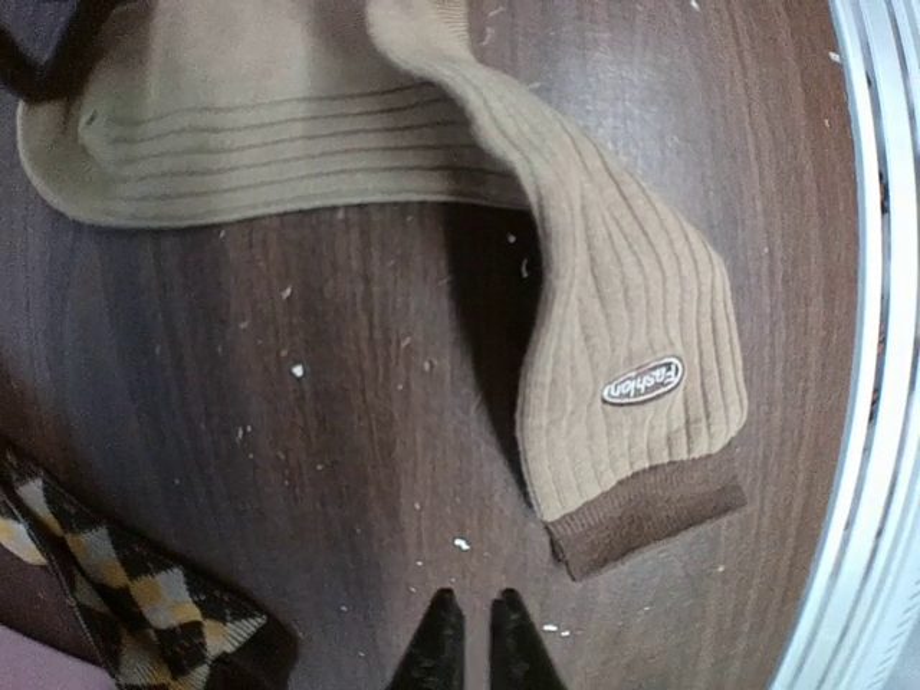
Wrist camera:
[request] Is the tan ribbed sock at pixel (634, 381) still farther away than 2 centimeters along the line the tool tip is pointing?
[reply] Yes.
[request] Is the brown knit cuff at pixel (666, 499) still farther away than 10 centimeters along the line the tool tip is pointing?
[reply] No.
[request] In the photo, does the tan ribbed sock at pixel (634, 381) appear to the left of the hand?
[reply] No.
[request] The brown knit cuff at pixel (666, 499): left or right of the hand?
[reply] Right.
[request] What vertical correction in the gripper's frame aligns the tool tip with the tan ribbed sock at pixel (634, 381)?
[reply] Up: 2.7 centimeters.
